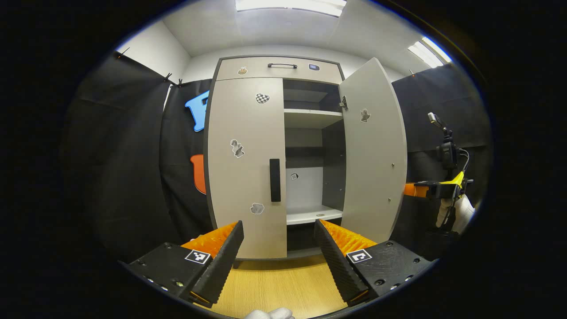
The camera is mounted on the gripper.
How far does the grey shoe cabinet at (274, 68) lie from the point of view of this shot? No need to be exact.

Estimated at 434 millimetres.

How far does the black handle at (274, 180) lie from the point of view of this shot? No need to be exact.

Estimated at 417 millimetres.

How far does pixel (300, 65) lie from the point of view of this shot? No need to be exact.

Estimated at 450 millimetres.

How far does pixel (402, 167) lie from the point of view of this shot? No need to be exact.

Estimated at 236 millimetres.

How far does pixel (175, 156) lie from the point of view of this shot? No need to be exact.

Estimated at 730 millimetres.

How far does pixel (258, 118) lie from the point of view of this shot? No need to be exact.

Estimated at 427 millimetres.

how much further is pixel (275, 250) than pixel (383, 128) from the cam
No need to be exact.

Close to 164 millimetres.

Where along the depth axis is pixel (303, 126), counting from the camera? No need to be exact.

Roughly 697 millimetres.

